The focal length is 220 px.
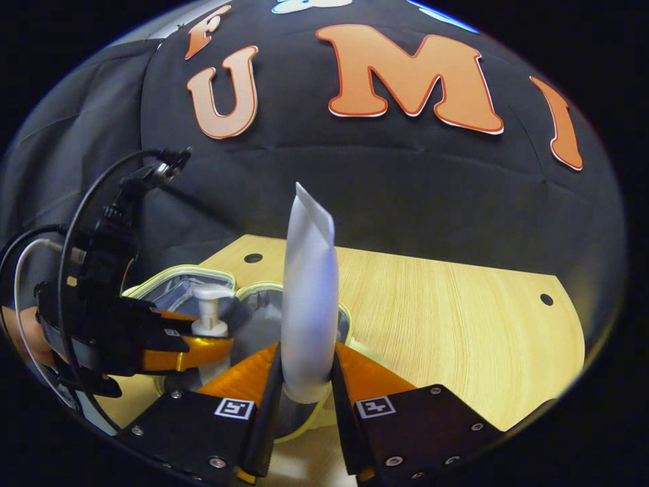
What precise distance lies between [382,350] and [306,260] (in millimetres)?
308

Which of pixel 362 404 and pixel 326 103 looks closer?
pixel 362 404

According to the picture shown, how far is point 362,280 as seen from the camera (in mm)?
499

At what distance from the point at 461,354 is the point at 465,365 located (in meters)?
0.027

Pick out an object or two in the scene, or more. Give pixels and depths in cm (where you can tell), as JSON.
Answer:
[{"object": "pump bottle", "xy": [209, 314]}, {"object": "suitcase", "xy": [185, 287], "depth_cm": 41.6}]

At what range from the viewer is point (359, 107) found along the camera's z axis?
0.358 m

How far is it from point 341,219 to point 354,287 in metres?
0.198

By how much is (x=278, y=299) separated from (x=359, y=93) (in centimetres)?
48.6

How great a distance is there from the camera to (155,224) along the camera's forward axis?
690mm

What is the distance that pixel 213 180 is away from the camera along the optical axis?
0.594 metres

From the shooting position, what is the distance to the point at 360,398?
70 millimetres

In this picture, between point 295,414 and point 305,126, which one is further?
point 305,126

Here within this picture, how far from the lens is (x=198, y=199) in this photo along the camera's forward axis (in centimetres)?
66.5

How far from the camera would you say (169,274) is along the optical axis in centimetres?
41.4

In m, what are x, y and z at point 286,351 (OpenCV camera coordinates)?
(-0.019, 0.066, 0.103)

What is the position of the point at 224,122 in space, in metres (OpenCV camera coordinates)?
(-0.258, -0.376, 0.458)

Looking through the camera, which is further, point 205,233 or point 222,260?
point 205,233

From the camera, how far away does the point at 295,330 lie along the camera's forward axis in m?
0.100
